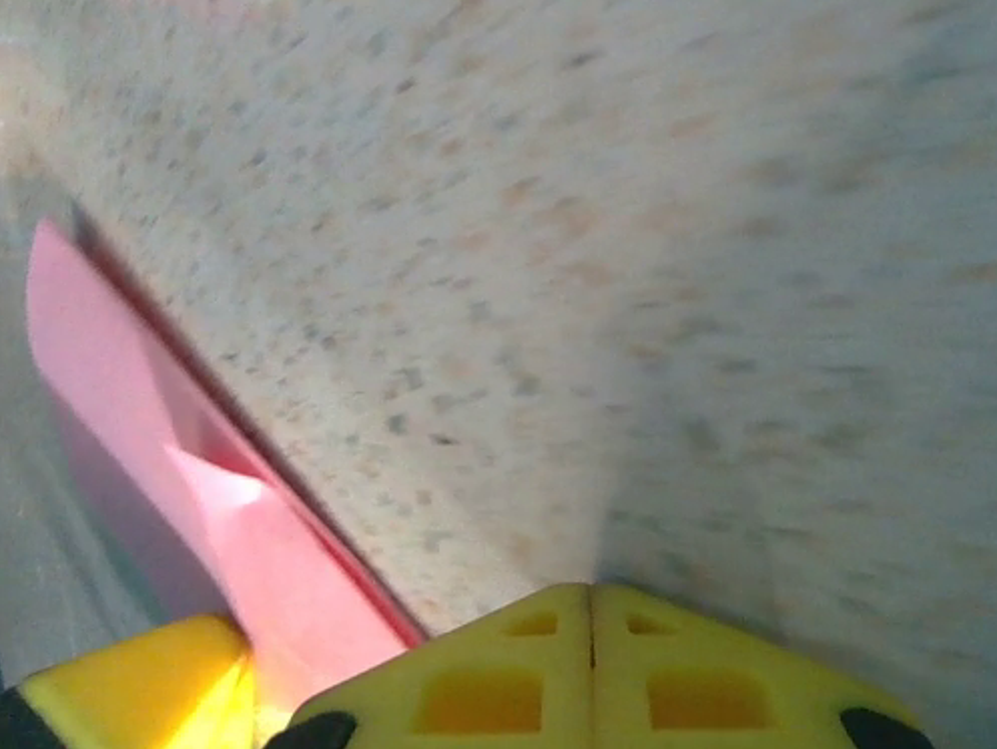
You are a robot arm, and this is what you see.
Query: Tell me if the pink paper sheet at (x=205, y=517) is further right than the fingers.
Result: No.
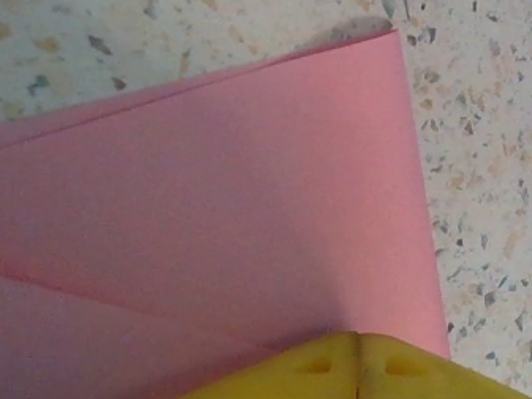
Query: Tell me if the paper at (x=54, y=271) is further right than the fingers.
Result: No.
